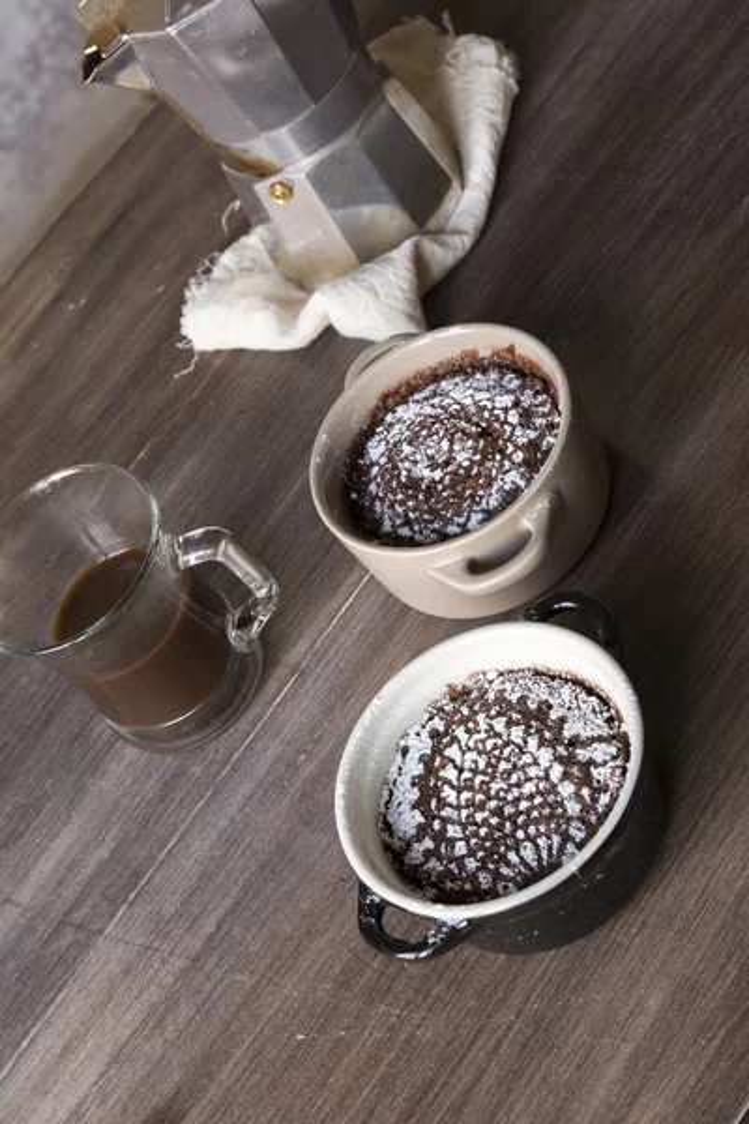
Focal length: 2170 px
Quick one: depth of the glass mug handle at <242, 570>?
Approximately 0.811m.
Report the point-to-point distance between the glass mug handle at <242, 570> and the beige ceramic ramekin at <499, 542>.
Approximately 0.104m.
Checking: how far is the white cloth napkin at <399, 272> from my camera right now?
Approximately 0.892m.
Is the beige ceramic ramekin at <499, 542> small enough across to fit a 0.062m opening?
No.
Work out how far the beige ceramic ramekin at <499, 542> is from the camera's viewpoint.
Approximately 0.766m.
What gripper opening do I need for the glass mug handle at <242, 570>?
Approximately 0.023m.
